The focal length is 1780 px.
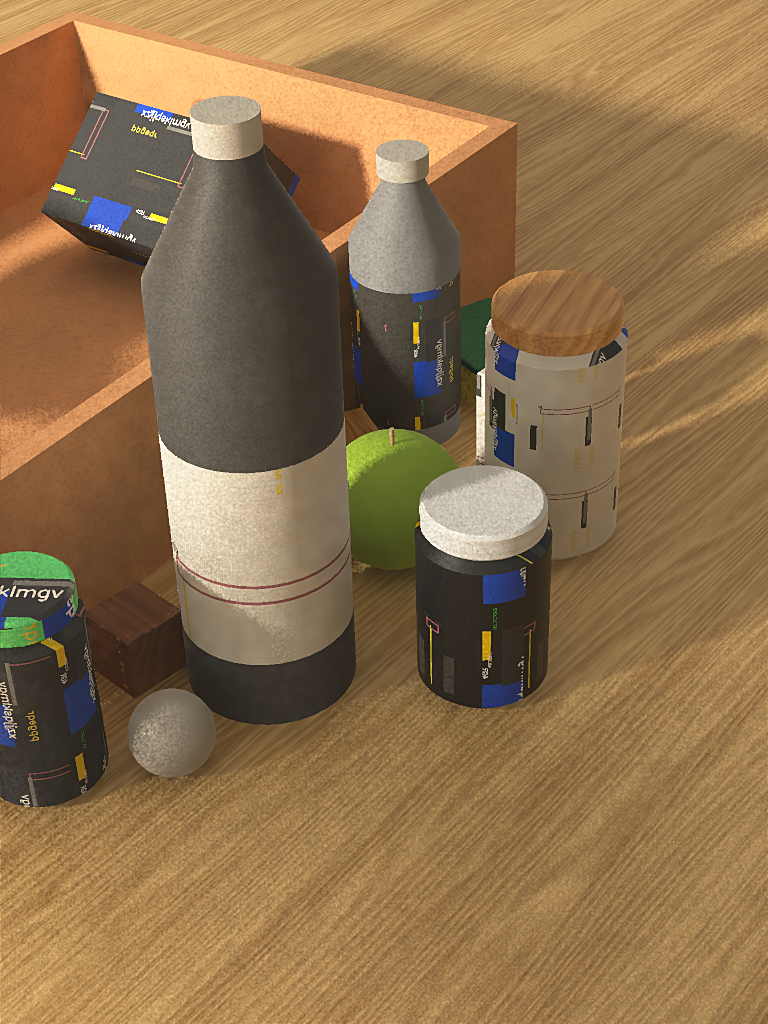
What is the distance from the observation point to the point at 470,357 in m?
1.120

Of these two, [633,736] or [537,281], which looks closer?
[633,736]

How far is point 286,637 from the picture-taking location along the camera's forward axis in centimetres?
86.8

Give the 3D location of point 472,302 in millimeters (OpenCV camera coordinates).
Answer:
(60, -143, 1217)

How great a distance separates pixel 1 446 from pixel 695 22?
0.857 metres

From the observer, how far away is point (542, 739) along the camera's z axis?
88.5 cm

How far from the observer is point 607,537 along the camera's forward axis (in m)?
1.004

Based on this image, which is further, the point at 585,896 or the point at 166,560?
the point at 166,560

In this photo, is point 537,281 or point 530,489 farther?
point 537,281

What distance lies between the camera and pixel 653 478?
1063mm

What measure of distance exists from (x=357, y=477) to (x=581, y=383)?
130 millimetres

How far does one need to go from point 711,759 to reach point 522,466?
19.2 centimetres

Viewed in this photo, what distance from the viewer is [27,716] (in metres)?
0.815

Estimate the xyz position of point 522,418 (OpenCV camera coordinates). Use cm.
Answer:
(7.3, -5.0, 94.4)

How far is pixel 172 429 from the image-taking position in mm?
812

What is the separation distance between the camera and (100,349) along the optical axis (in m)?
1.194

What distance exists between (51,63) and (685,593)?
68.5 centimetres
